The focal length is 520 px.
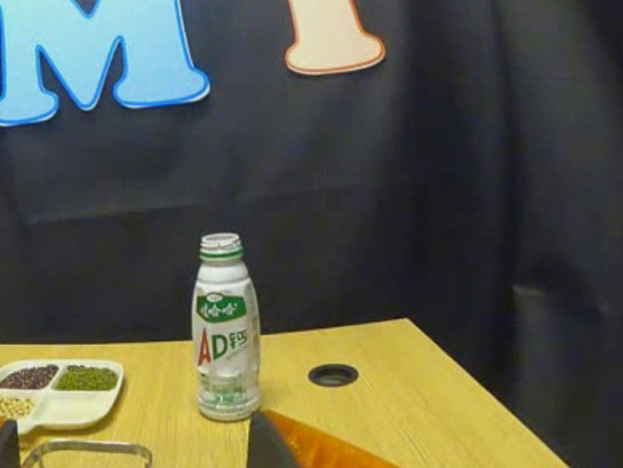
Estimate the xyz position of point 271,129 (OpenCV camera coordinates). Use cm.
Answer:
(-5.3, -17.4, 75.1)

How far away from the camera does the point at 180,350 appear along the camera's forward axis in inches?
25.17

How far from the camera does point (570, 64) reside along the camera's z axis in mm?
696

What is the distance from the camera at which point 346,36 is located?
2.507 ft

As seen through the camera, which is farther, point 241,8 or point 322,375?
point 241,8

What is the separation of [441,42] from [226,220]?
47.9cm

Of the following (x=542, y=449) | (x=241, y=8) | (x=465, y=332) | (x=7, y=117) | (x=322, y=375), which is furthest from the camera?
(x=465, y=332)

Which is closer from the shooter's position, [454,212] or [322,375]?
[322,375]

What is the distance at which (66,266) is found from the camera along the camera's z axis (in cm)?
69.8

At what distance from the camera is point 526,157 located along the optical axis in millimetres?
787

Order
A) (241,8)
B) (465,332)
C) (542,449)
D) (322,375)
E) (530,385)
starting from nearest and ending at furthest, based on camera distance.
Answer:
1. (542,449)
2. (322,375)
3. (241,8)
4. (530,385)
5. (465,332)

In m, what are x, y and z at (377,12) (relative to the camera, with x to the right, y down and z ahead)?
(0.129, -0.395, 0.773)

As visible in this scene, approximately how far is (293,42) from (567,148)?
45.5 cm

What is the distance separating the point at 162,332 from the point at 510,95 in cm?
69.5

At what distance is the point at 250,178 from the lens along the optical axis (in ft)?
2.467

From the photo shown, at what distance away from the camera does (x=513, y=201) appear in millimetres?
815

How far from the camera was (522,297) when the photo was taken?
81.3 centimetres

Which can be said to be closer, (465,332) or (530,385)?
(530,385)

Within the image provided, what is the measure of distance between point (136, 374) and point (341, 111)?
512 mm

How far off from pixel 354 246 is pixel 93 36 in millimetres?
529

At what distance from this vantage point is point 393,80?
0.786 metres

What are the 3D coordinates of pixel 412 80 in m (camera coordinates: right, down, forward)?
(0.172, -0.267, 0.792)

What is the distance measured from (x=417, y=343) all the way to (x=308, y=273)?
0.217m
